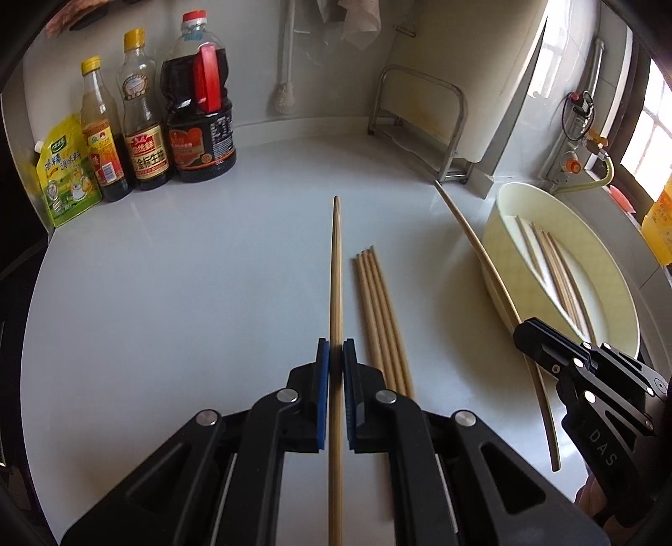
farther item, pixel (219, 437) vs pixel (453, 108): pixel (453, 108)
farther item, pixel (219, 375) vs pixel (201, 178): pixel (201, 178)
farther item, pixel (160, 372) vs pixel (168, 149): pixel (168, 149)
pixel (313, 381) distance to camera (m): 0.09
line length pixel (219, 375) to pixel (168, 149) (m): 0.33
